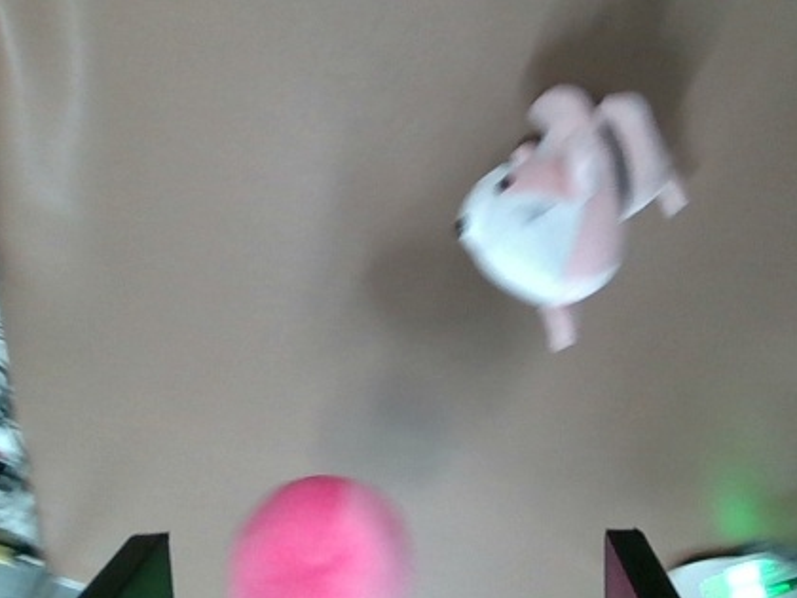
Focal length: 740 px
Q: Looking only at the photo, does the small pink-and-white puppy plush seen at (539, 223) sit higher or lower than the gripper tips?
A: The small pink-and-white puppy plush seen at (539, 223) is higher in the photo.
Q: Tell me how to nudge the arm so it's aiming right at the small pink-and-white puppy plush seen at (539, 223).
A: Relative to where the gripper currently aims, the small pink-and-white puppy plush seen at (539, 223) lies 8.0 centimeters to the right and 5.6 centimeters up.
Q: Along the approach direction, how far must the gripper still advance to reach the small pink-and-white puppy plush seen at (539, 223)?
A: Moving straight along its axis, the tool tip reaches the level of the small pink-and-white puppy plush seen at (539, 223) after 32.1 centimeters.
